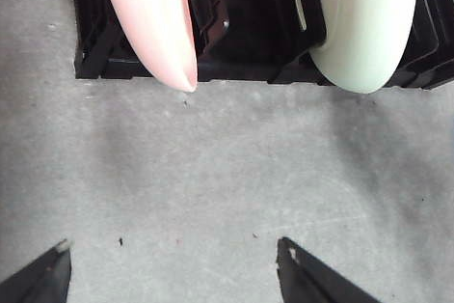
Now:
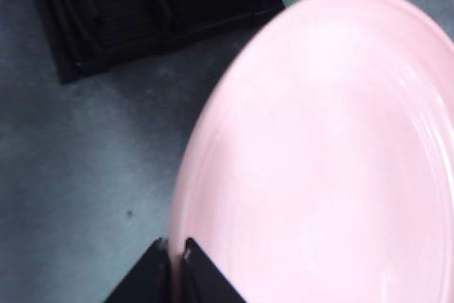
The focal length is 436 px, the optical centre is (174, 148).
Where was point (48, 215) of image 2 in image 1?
[23, 220]
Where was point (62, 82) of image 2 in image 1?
[77, 75]
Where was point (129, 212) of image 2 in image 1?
[120, 240]
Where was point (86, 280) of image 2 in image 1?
out of view
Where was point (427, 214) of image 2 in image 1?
out of view
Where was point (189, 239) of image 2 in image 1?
on the gripper
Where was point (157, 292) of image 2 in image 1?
on the gripper
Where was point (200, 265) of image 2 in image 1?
on the gripper
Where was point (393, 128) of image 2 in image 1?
out of view
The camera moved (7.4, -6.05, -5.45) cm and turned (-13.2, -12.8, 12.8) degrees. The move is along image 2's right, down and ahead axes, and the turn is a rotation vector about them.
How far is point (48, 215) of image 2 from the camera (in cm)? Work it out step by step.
Match in image 1: (23, 220)
Lens distortion: small
Without the rotation = (23, 220) rotated by (13.2, 12.8, -12.8) degrees = (134, 137)
Disparity in x = 134 - 48 = 86 px
Pixels from centre = 134 - 174 = -40 px
Depth = (focal length * move right - pixels from centre * move ahead) / disparity = (436 * 7.4 - (-40) * (-5.45)) / 86 = (3226.4 - 218) / 86 = 3008.4 / 86 = 35.0 cm
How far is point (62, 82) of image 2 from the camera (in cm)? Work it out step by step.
Match in image 1: (77, 75)
Lens distortion: small
Without the rotation = (77, 75) rotated by (13.2, 12.8, -12.8) degrees = (147, -16)
Disparity in y = -16 - 82 = -98 px
Pixels from centre = -16 - 148 = -164 px
Depth = (focal length * move down - pixels from centre * move ahead) / disparity = (436 * (-6.05) - (-164) * (-5.45)) / (-98) = (-2637.8 - 893.8) / (-98) = -3531.6 / (-98) = 36.0 cm
